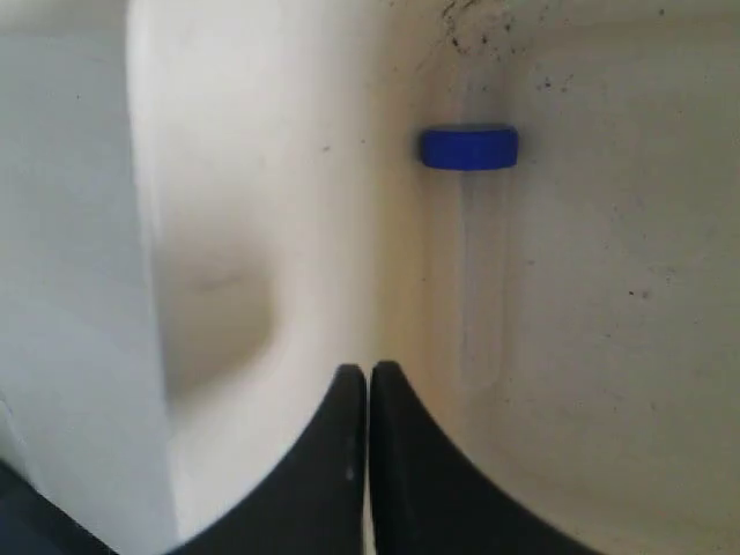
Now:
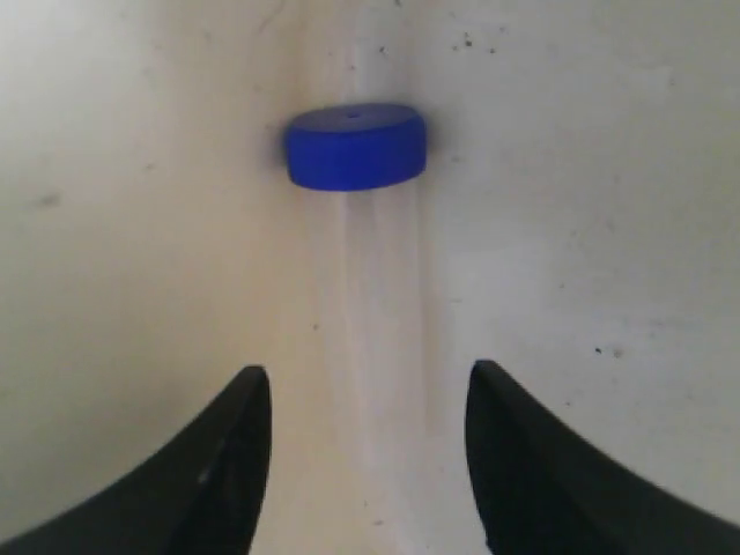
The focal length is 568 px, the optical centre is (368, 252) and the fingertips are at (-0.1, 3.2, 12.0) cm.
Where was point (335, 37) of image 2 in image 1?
[458, 79]
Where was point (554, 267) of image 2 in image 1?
[601, 232]
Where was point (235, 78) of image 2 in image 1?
[403, 96]
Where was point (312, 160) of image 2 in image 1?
[448, 150]
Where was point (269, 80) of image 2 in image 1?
[418, 101]
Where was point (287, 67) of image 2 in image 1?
[428, 94]
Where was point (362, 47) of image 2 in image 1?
[471, 86]
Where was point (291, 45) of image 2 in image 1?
[432, 81]
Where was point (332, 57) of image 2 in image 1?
[451, 91]
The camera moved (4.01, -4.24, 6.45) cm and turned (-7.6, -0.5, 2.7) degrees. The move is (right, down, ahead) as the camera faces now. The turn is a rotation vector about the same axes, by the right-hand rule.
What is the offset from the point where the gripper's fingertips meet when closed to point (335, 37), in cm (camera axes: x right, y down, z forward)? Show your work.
In image 1: (458, 79)
Lens distortion: small
With the camera's turn undone = (458, 79) rotated by (7.6, 0.5, -2.7) degrees = (457, -12)
Shift in x = 457 - 335 = 122 px
Pixels from centre = 457 - 368 = 89 px
Depth = (focal length · move right - pixels from centre · move ahead) / shift = (568 · 4.01 - 89 · 6.45) / 122 = (2277.68 - 574.05) / 122 = 1703.63 / 122 = 14.0 cm
Right of the camera = (x - centre x) · depth / focal length = (335 - 368) · 14.0 / 568 = -0.8 cm
Down from the camera = (y - centre y) · depth / focal length = (37 - 252) · 14.0 / 568 = -5.3 cm
From the fingertips = (right, down, depth) - fingertips = (-0.8, -5.3, 14.0) - (-0.1, 3.2, 12.0) = (-0.7, -8.5, 2.0) cm
Between the fingers? no
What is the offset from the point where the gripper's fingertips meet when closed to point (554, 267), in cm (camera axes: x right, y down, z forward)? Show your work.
In image 1: (601, 232)
Lens distortion: small
With the camera's turn undone = (601, 232) rotated by (7.6, 0.5, -2.7) degrees = (607, 144)
Shift in y = 144 - 267 = -123 px
Pixels from centre = 144 - 252 = -108 px
Depth = (focal length · move down - pixels from centre · move ahead) / shift = (568 · (-4.24) - (-108) · 6.45) / (-123) = (-2408.32 - (-696.6)) / (-123) = -1711.72 / (-123) = 13.9 cm
Right of the camera = (x - centre x) · depth / focal length = (554 - 368) · 13.9 / 568 = 4.6 cm
Down from the camera = (y - centre y) · depth / focal length = (267 - 252) · 13.9 / 568 = 0.4 cm
From the fingertips = (right, down, depth) - fingertips = (4.6, 0.4, 13.9) - (-0.1, 3.2, 12.0) = (4.7, -2.8, 1.9) cm
Between the fingers? no
